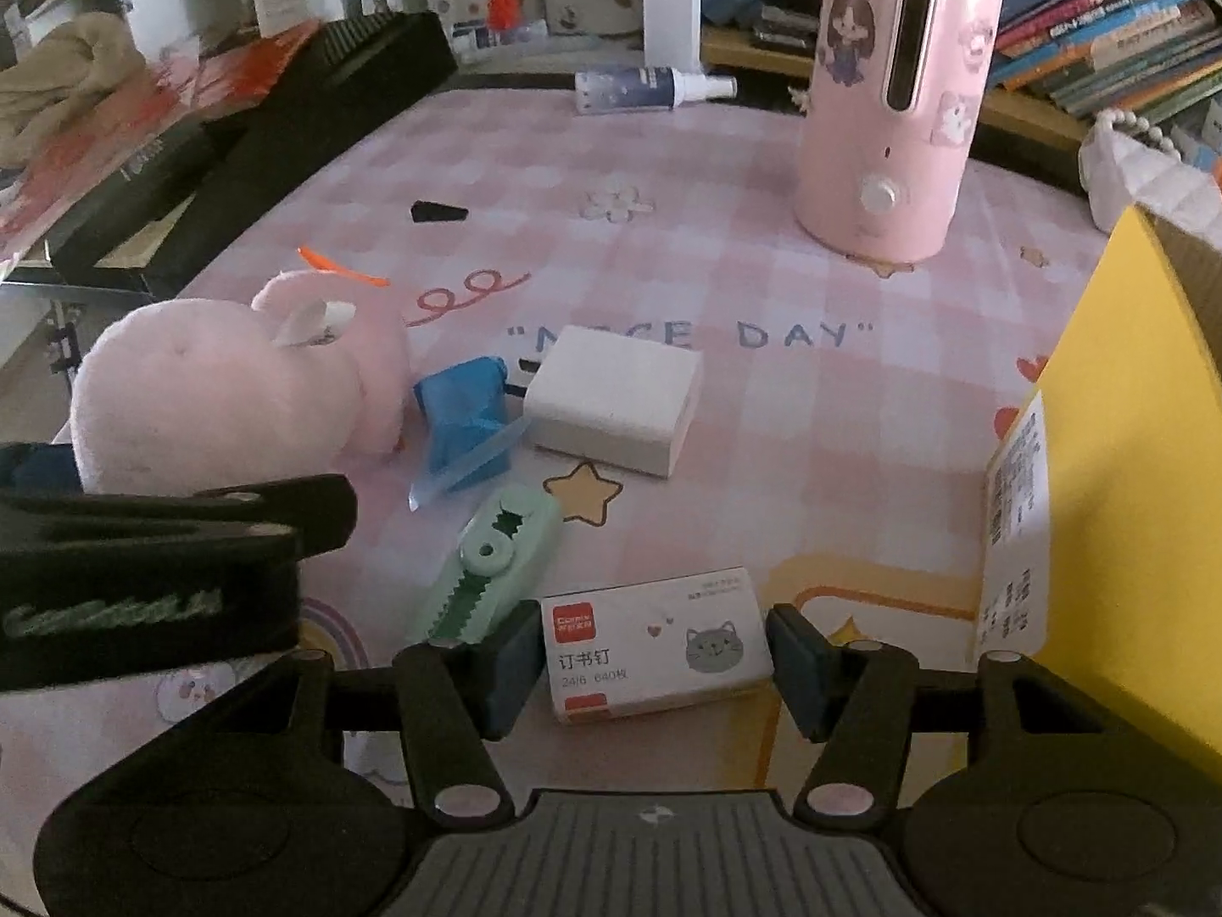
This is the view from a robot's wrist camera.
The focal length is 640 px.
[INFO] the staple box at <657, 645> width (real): 2.8 cm.
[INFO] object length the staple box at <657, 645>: 4.7 cm.
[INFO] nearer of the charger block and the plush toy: The plush toy.
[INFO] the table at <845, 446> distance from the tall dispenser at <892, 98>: 15.2 cm.
